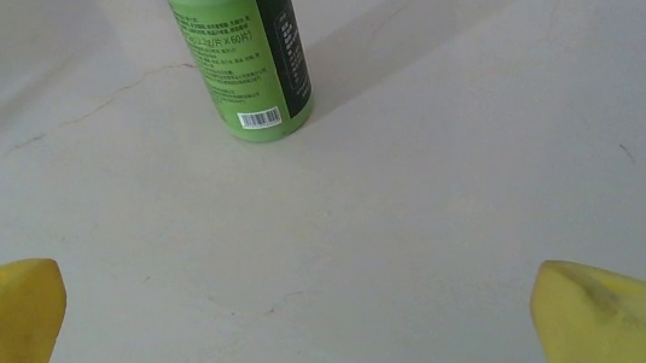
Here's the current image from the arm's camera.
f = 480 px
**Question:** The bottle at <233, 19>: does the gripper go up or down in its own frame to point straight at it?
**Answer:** up

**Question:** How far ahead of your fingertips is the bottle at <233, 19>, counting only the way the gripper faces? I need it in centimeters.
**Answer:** about 11.0 centimeters

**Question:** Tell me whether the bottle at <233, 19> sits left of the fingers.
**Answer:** yes

